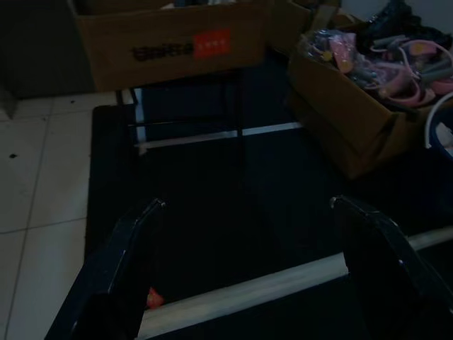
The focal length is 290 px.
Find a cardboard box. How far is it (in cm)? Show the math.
Position in the image: (150, 45)
Opposite edges: (85, 46), (264, 42)
Size in pixels = sqrt((264 - 85)**2 + (46 - 42)**2) = 179 px
True size ~ 44.3 cm
Depth = focal length * true size / size in pixels = 290 * 44.3 / 179 = 71.8 cm
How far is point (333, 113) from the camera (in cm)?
103.5
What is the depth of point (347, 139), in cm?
101.9
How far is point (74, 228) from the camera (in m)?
0.920
